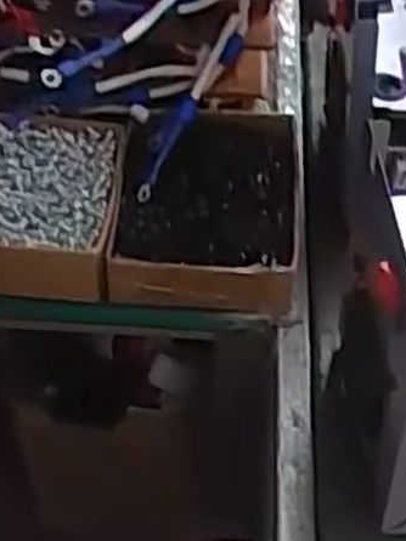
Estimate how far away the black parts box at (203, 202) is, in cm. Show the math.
Edge pixels: (207, 111), (207, 310)
Physical size ≈ 15.0 cm
Apparent size = 310 - 111 = 199 px
Focal length ≈ 920 px
Depth = focal length × physical size / apparent size = 920 × 15.0 / 199 = 69.3 cm
